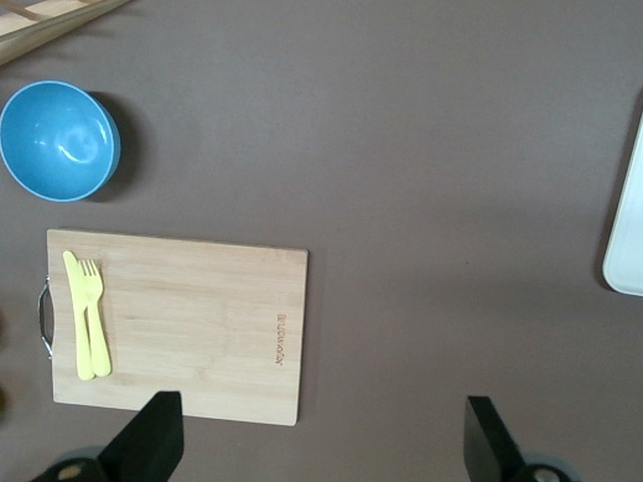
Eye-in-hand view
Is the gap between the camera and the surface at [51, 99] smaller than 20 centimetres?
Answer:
Nope
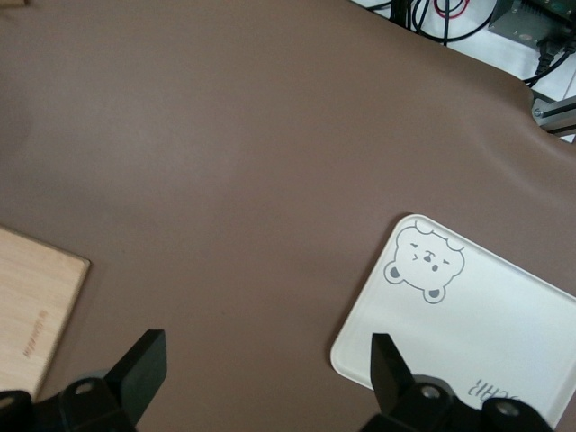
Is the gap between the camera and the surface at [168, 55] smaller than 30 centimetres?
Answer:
Nope
